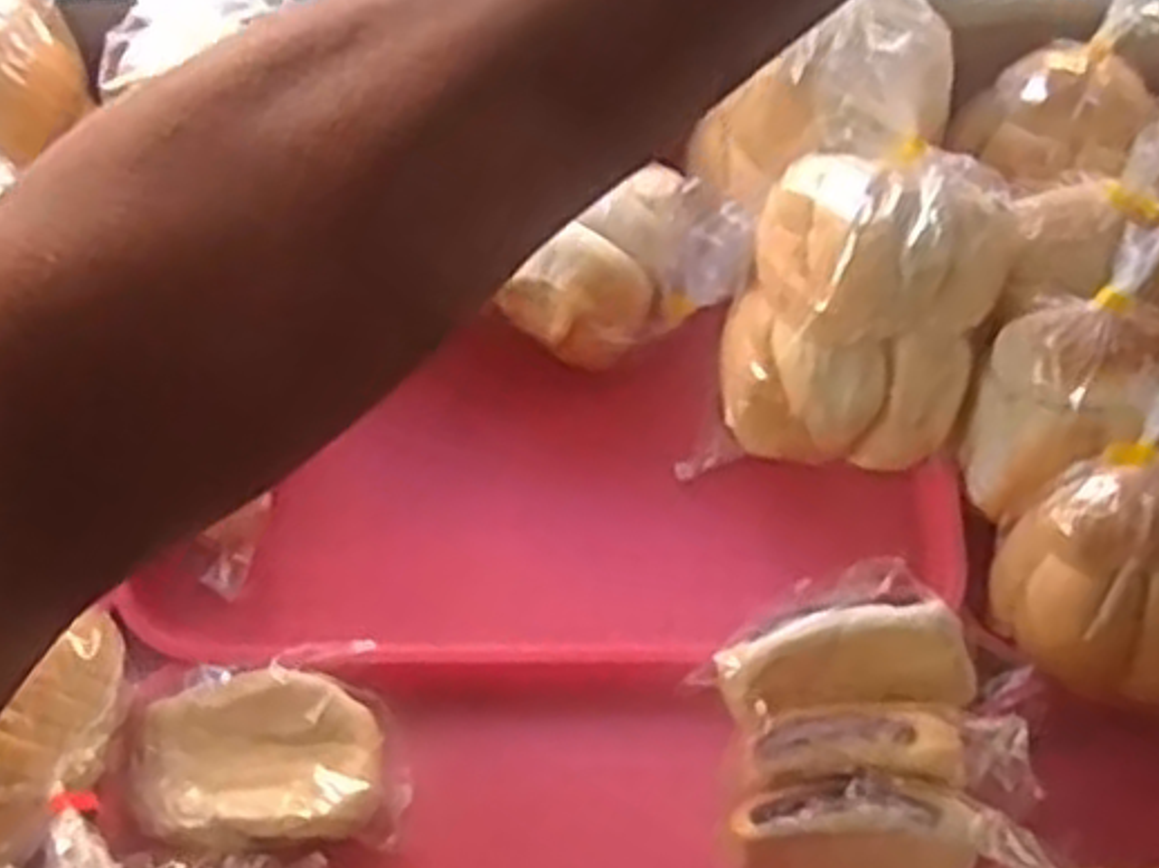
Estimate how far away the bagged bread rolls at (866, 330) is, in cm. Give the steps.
Edges: (866, 155), (868, 472)
Physical size ≈ 14.9 cm
Size in the image = √((868 − 866)² + (472 − 155)²) = 317 px
Focal length ≈ 1410 px
Depth = focal length × physical size ÷ size in the image = 1410 × 14.9 ÷ 317 = 66.3 cm
